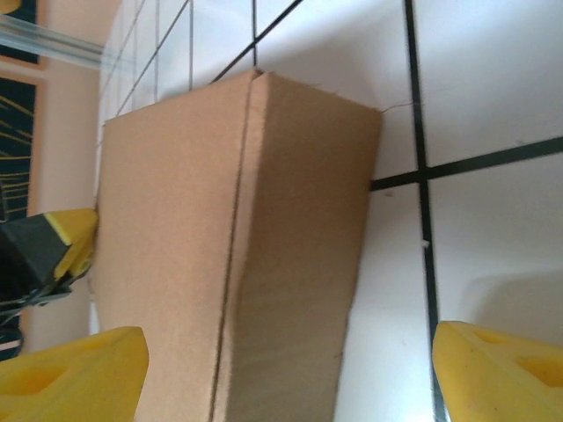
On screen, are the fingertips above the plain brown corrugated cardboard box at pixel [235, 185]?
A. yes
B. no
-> B
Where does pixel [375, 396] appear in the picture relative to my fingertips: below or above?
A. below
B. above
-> A
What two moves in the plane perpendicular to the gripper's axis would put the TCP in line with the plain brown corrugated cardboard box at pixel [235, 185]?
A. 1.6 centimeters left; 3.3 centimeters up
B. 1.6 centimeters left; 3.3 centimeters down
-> A
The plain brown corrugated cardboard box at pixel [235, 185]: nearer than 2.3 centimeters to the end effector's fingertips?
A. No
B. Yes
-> A
